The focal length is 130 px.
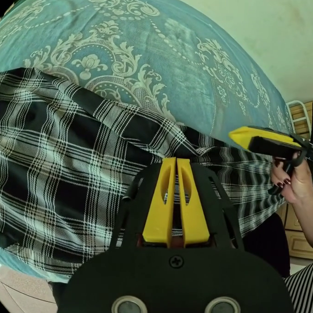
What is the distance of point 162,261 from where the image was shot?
0.04 metres

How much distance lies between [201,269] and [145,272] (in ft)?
0.08

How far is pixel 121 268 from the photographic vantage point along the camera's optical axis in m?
0.04

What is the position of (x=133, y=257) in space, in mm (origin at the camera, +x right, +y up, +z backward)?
(-12, -45, -47)

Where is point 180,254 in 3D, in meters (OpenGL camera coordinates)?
(0.009, -0.043, -0.046)

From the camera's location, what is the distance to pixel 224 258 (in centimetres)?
4.0

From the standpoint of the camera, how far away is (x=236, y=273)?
33mm

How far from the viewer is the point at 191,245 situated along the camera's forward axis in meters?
0.06

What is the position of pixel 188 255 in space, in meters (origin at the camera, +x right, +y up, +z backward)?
(0.013, -0.043, -0.045)

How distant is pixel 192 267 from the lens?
0.131ft

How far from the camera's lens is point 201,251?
0.149 feet

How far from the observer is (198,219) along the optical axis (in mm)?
66

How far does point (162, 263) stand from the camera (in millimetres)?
43
